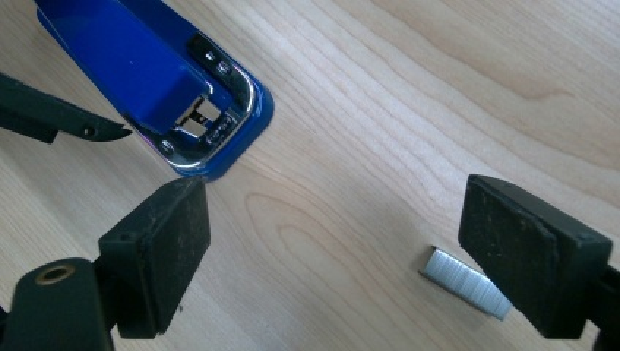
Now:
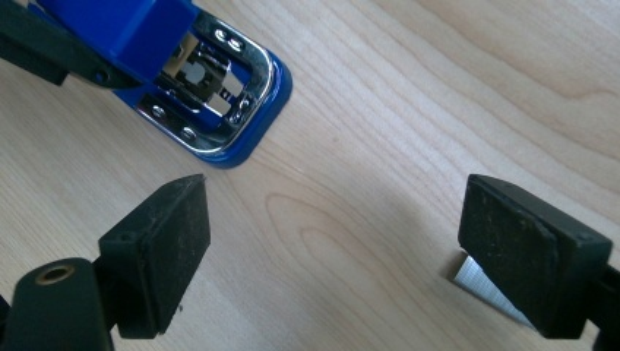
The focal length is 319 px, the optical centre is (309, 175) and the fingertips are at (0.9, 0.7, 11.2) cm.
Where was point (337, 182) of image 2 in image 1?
[312, 181]
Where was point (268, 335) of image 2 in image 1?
[247, 329]
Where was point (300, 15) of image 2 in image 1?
[277, 24]
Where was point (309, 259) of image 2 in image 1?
[286, 255]
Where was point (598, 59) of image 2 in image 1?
[556, 62]
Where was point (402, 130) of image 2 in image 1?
[374, 131]
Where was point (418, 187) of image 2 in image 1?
[390, 185]
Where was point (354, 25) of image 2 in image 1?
[328, 33]
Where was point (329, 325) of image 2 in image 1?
[306, 318]
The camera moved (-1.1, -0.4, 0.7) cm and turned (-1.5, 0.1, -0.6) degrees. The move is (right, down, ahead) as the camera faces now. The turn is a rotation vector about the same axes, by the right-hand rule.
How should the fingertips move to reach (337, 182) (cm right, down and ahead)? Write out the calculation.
Match in image 1: (312, 181)
Lens distortion: small
Without the rotation = (312, 181) rotated by (1.5, -0.1, 0.6) degrees = (311, 173)
Disparity in x = 311 - 337 = -26 px
Pixels from centre = 311 - 309 = 2 px
Depth = (focal length · move right - pixels from centre · move ahead) / disparity = (319 · (-1.1) - 2 · 0.7) / (-26) = (-350.9 - 1.4) / (-26) = -352.3 / (-26) = 13.6 cm
Right of the camera = (x - centre x) · depth / focal length = (337 - 309) · 13.6 / 319 = 1.2 cm
Down from the camera = (y - centre y) · depth / focal length = (182 - 175) · 13.6 / 319 = 0.3 cm
Offset = (right, down, depth) - fingertips = (1.2, 0.3, 13.6) - (0.9, 0.7, 11.2) = (0.3, -0.4, 2.4) cm
Would closing now pinch that exact spot? no
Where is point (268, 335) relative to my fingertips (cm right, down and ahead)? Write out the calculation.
Match in image 1: (247, 329)
Lens distortion: small
Without the rotation = (247, 329) rotated by (1.5, -0.1, 0.6) degrees = (246, 318)
Disparity in x = 246 - 268 = -22 px
Pixels from centre = 246 - 309 = -63 px
Depth = (focal length · move right - pixels from centre · move ahead) / disparity = (319 · (-1.1) - (-63) · 0.7) / (-22) = (-350.9 - (-44.1)) / (-22) = -306.8 / (-22) = 13.9 cm
Right of the camera = (x - centre x) · depth / focal length = (268 - 309) · 13.9 / 319 = -1.8 cm
Down from the camera = (y - centre y) · depth / focal length = (335 - 175) · 13.9 / 319 = 7.0 cm
Offset = (right, down, depth) - fingertips = (-1.8, 7.0, 13.9) - (0.9, 0.7, 11.2) = (-2.7, 6.3, 2.7) cm
Would closing now pinch that exact spot? no
